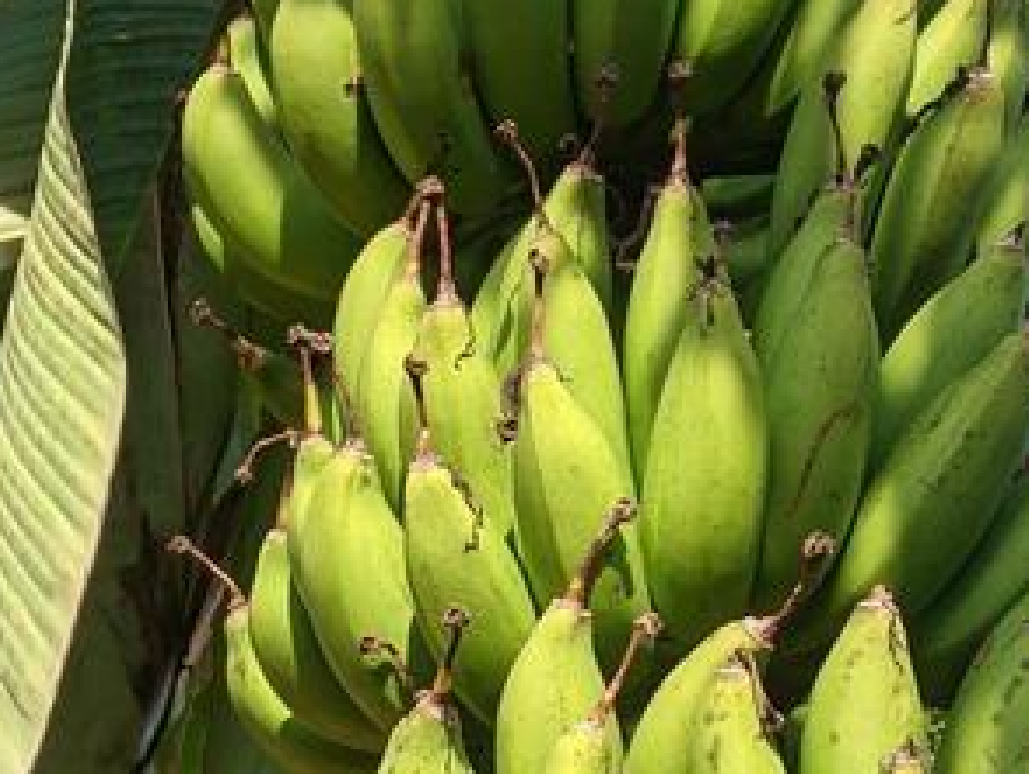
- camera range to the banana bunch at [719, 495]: 113cm
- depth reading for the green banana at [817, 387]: 114cm
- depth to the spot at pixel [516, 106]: 127cm
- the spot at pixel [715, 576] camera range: 113cm
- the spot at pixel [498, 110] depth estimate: 127cm
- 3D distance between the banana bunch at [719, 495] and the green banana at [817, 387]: 5cm
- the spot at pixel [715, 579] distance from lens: 113cm
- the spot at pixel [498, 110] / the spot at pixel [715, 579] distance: 22cm
